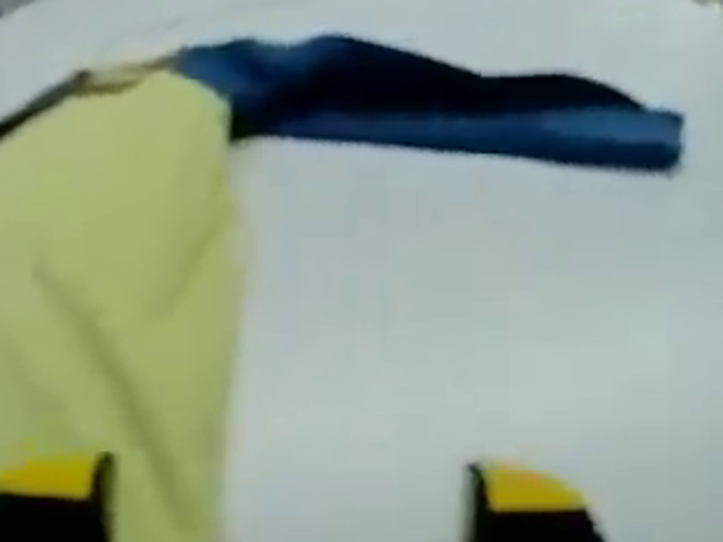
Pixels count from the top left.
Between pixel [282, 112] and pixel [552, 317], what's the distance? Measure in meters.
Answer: 0.215 meters
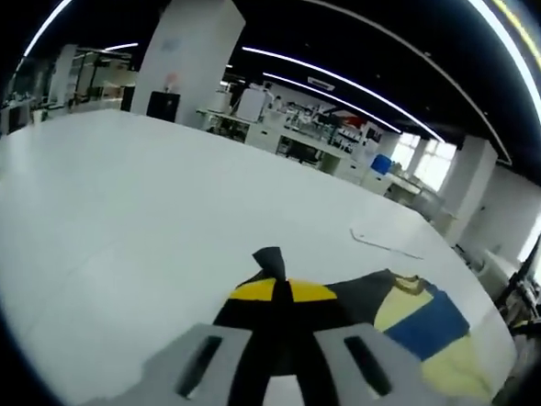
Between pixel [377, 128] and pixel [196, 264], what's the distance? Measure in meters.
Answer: 7.810 meters
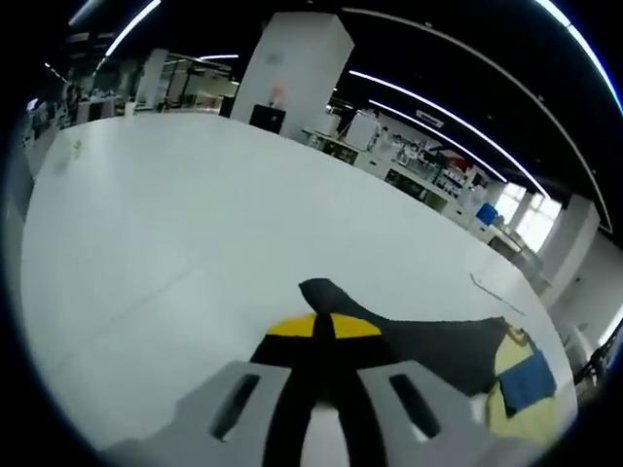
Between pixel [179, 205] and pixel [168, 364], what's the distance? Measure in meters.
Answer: 0.229 meters
